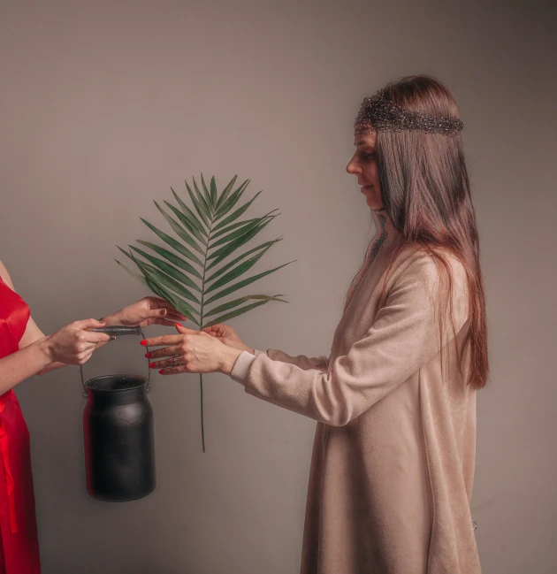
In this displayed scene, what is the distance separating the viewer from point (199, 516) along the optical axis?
7.69 feet

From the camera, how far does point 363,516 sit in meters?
1.43

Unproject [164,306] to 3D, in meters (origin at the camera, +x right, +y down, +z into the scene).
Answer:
(-0.37, 0.06, 1.81)

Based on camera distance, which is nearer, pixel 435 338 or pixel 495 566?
pixel 435 338

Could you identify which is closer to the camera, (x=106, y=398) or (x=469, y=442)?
(x=469, y=442)

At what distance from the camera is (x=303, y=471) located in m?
2.40

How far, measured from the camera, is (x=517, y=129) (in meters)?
2.34

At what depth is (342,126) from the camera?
2240 mm

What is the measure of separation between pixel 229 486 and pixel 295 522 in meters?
0.33

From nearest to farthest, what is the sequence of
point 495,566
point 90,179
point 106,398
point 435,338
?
1. point 435,338
2. point 106,398
3. point 90,179
4. point 495,566

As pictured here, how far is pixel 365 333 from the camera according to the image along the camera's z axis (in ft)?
4.53

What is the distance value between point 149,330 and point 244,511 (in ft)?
2.89

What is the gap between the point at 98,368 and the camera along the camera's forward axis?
2205mm

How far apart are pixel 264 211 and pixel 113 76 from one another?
29.9 inches

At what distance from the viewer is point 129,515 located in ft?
7.58

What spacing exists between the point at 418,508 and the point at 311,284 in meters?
1.11

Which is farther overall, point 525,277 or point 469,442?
point 525,277

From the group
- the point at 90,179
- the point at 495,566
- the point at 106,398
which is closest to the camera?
the point at 106,398

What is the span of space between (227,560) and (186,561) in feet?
0.58

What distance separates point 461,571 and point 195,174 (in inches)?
62.7

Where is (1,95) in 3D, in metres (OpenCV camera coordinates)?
(-1.01, -0.70, 2.04)

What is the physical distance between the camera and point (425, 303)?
126 centimetres

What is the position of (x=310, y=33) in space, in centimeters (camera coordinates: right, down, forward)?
(13, -100, 219)
